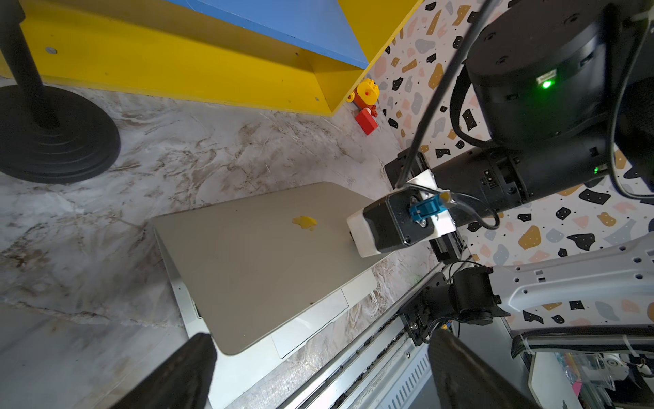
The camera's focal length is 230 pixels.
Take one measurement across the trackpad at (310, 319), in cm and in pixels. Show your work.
Real span ≈ 13.0 cm
Edges: (275, 346), (343, 295)
Apparent span = sqrt((343 - 275)^2 + (346 - 295)^2) = 85 px
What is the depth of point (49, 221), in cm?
22.7
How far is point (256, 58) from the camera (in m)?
0.470
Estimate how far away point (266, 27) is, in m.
0.308
